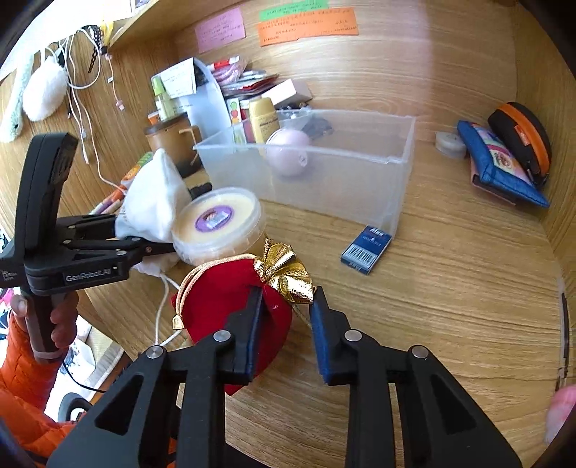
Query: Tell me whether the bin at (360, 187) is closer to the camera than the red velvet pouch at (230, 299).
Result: No
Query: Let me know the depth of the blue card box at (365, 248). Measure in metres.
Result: Maybe 0.178 metres.
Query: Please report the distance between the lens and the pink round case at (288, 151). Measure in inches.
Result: Its depth is about 7.5 inches.
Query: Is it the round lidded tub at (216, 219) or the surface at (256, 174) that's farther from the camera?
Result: I'd go with the surface at (256, 174).
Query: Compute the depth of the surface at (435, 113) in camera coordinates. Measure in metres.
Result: Maybe 0.295 metres.
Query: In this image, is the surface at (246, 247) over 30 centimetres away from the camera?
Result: No
